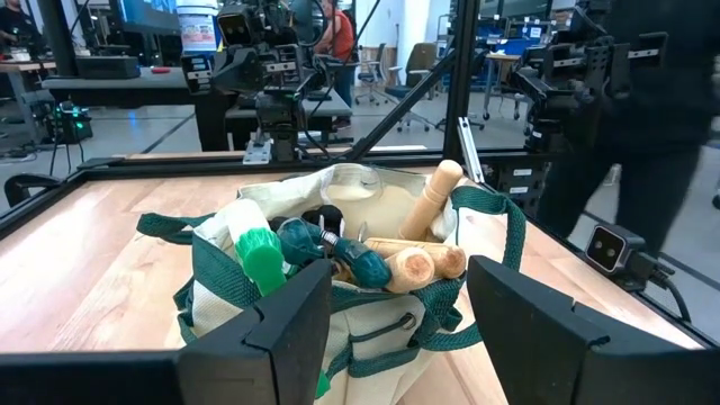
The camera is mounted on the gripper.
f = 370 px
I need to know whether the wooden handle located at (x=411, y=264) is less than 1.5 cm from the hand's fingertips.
No.

